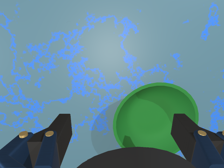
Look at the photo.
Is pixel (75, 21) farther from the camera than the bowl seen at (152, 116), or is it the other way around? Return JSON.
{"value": "bowl seen at (152, 116)"}
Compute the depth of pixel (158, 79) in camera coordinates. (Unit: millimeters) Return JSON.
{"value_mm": 153}
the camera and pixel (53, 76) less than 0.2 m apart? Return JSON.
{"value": true}
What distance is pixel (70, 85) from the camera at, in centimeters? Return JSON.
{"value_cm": 15.0}
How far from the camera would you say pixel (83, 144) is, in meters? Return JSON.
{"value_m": 0.170}
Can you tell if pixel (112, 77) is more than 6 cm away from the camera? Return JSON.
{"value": true}
